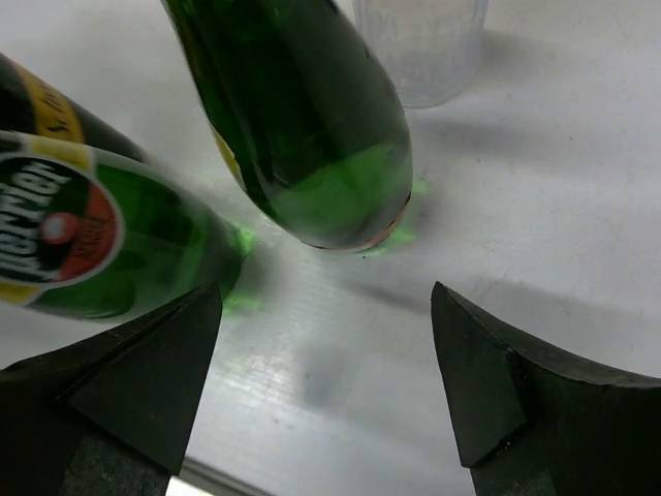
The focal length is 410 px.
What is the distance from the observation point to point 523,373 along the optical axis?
7.5 cm

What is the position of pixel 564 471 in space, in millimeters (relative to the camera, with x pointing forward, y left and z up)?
(64, -36, -36)

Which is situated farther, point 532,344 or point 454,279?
point 454,279

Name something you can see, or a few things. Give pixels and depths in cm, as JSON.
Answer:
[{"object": "green bottle", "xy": [311, 114], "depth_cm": 10.1}]

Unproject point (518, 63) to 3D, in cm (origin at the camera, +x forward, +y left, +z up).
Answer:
(22.2, -9.9, 10.1)

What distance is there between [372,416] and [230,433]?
7.6cm

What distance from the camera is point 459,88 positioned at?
0.222 meters

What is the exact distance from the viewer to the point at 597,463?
2.24 inches

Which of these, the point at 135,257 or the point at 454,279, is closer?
the point at 135,257

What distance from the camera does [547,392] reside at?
6.5 cm

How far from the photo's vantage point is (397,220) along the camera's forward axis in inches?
7.21

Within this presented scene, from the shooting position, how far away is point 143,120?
0.859 feet

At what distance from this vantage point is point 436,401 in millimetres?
197

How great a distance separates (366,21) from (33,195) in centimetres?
14.6

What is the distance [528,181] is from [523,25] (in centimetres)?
9.2

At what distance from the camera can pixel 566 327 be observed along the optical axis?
0.192 m

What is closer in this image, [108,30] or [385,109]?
[385,109]
